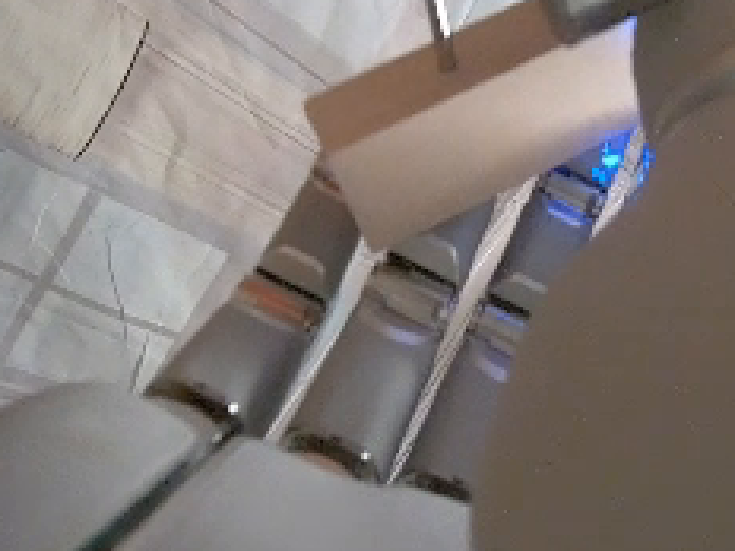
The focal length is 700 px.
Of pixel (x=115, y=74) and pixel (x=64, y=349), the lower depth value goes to pixel (x=115, y=74).
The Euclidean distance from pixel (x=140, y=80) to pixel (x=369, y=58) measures 17.5 cm.
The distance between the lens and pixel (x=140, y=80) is 58.3 cm.
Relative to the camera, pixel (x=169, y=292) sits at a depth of 67.0 cm.
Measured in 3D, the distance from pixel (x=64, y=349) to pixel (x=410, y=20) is 39.6 cm.
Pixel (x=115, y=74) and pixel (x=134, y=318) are 19.8 cm apart.
